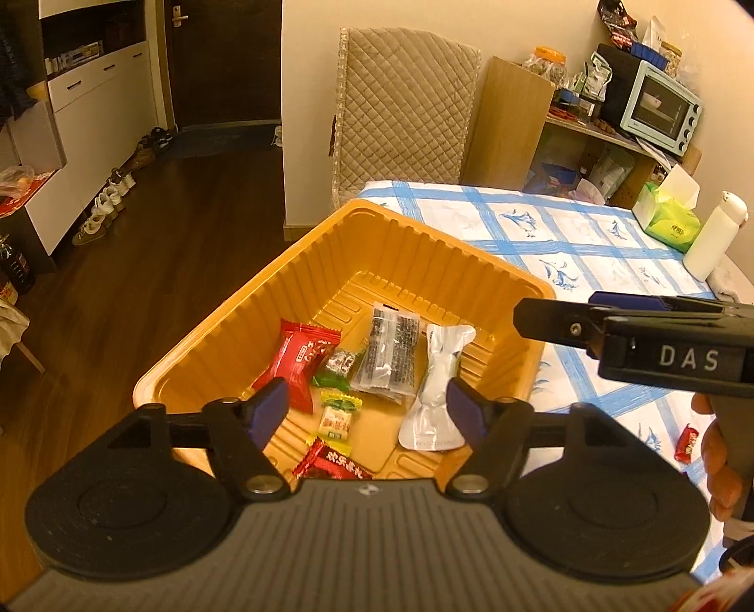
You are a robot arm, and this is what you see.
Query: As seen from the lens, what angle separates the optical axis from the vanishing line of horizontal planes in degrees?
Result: 49°
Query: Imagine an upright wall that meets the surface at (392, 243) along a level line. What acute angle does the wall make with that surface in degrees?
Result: 15°
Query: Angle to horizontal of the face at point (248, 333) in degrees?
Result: 75°
